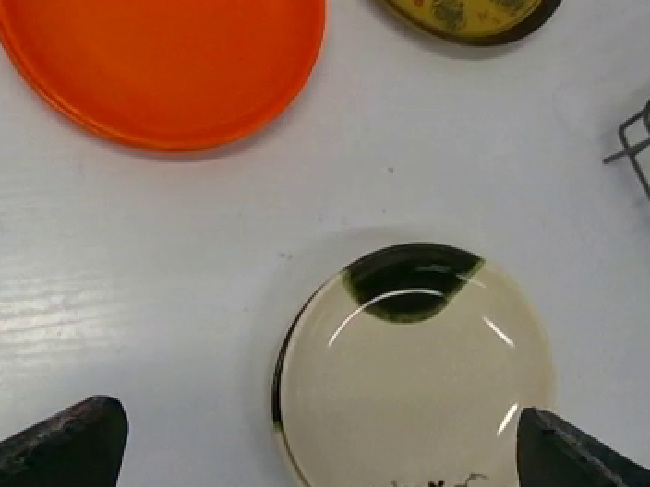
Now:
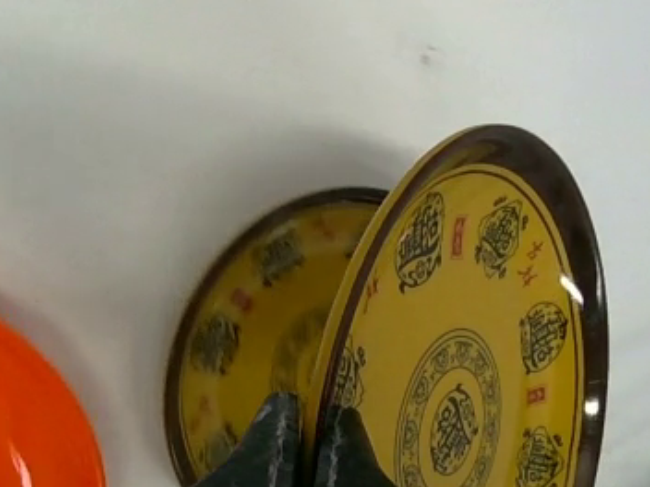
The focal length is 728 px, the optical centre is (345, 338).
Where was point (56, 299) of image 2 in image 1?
out of view
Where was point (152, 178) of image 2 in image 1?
out of view
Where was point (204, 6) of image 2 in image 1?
out of view
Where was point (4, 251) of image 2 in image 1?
out of view
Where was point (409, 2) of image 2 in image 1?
out of view
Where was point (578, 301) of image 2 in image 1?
out of view
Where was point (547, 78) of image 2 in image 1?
out of view
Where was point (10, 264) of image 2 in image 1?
out of view
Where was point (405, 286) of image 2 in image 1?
out of view
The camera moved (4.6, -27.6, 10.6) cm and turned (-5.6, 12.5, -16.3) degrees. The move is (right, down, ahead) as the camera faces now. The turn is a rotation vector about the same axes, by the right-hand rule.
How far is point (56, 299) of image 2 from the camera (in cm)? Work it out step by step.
Match in image 1: out of view, so can't triangulate
Estimated depth ≈ 23.3 cm
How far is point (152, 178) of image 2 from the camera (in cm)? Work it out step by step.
Match in image 1: out of view, so can't triangulate
Estimated depth ≈ 24.2 cm
